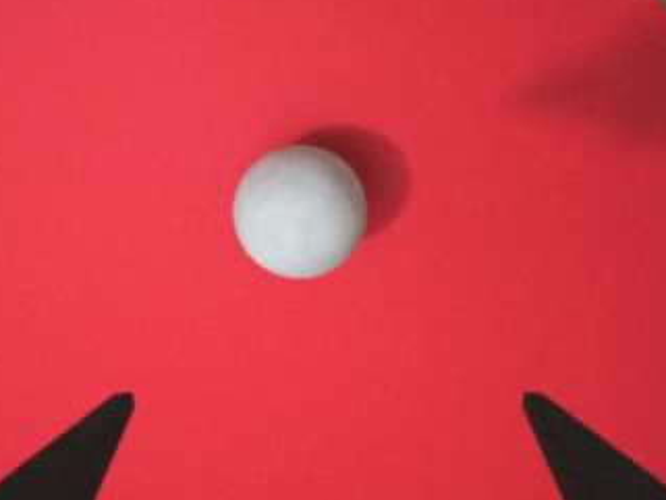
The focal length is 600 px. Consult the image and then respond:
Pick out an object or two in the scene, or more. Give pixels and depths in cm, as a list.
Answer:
- ball [299,212]: 28.1 cm

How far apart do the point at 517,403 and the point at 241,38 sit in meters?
0.294

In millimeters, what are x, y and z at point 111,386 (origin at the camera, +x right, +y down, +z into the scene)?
(-150, 92, 403)

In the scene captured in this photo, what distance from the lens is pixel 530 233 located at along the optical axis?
361 mm

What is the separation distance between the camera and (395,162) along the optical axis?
13.50 inches

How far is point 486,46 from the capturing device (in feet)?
1.043

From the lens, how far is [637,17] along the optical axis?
31.3cm

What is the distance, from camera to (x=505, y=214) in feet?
1.169

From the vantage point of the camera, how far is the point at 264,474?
434 millimetres

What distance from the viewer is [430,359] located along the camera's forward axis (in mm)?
396

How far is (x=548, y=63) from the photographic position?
32.2 cm

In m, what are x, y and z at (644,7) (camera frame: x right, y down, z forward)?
(0.162, -0.127, 0.311)
